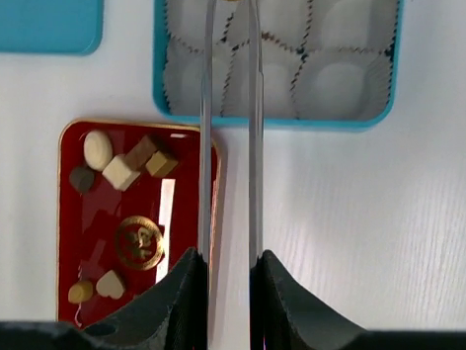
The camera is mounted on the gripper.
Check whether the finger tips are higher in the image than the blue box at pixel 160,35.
no
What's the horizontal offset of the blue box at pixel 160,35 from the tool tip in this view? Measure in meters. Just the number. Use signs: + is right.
-0.061
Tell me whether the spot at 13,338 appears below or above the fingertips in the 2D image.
below
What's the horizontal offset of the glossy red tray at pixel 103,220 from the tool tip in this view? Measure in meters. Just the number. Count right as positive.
-0.135
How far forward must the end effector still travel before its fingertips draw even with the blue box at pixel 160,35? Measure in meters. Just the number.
0.226
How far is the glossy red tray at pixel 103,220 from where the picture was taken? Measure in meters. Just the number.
0.394
